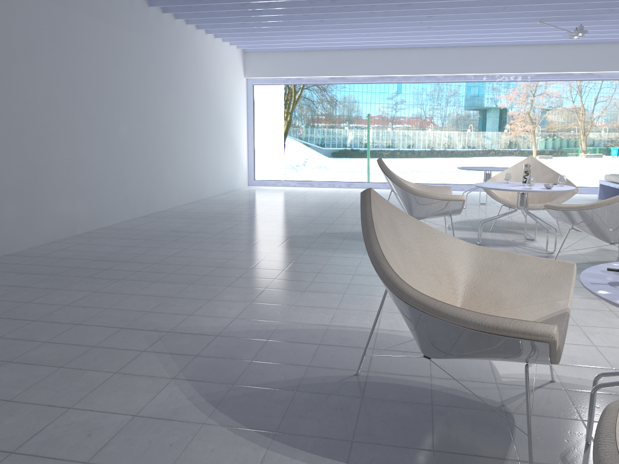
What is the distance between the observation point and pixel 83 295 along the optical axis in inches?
127

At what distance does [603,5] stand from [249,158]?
6178 mm

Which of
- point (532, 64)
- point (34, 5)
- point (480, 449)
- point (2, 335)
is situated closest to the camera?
point (480, 449)

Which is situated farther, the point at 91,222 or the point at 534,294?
the point at 91,222

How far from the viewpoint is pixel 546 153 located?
10.7 m

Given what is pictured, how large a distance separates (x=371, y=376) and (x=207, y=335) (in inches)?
34.0

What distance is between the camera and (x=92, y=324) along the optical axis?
108 inches

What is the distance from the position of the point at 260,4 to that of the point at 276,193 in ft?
10.8

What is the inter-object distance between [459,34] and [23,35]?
5.99m

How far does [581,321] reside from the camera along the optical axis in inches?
111

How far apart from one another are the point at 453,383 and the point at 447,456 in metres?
0.50

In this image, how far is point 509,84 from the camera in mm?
10604

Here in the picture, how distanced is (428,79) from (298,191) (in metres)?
3.00

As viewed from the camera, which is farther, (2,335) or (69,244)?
(69,244)

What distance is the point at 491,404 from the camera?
1.93m

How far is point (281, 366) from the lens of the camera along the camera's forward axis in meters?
2.24

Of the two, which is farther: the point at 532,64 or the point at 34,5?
the point at 532,64

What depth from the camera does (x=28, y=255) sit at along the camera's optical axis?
4.29m

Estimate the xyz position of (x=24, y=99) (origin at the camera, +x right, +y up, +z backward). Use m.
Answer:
(-2.36, 1.10, -4.44)

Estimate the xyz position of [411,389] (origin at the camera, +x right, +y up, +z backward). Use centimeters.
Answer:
(39, -60, -204)

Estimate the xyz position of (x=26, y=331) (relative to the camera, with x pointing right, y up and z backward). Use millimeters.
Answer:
(-1387, -487, -2626)

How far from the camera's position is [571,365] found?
2.26m

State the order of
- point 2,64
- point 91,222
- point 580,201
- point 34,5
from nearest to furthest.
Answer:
point 2,64 → point 34,5 → point 91,222 → point 580,201
